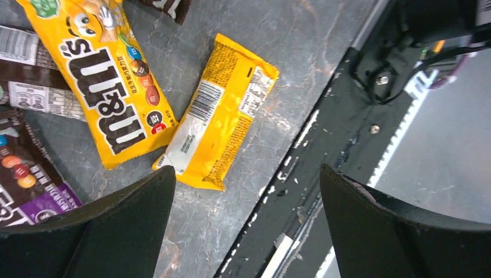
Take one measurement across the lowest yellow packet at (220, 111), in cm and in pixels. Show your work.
Real span ≈ 12.4 cm
Endpoints: (185, 183), (250, 52)
Span in the image = √((250 − 185)² + (183 − 52)²) = 146 px
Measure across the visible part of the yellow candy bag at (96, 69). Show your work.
Real span ≈ 5.1 cm
Endpoints: (69, 84), (139, 47)
Span in the image = √((139 − 69)² + (84 − 47)²) = 79 px
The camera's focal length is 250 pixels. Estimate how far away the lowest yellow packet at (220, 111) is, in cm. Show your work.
Distance from the camera = focal length × real span ÷ span in the image = 250 × 12.4 ÷ 146 = 21.2 cm
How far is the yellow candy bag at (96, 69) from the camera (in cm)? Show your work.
Distance from the camera = focal length × real span ÷ span in the image = 250 × 5.1 ÷ 79 = 16.1 cm
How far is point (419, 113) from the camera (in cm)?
31.3
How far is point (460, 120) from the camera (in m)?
0.342
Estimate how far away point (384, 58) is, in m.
0.265
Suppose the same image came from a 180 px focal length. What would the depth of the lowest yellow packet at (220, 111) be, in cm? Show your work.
Distance from the camera = focal length × real span ÷ span in the image = 180 × 12.4 ÷ 146 = 15.3 cm
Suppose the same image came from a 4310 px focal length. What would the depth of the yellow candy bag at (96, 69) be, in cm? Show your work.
Distance from the camera = focal length × real span ÷ span in the image = 4310 × 5.1 ÷ 79 = 278.2 cm
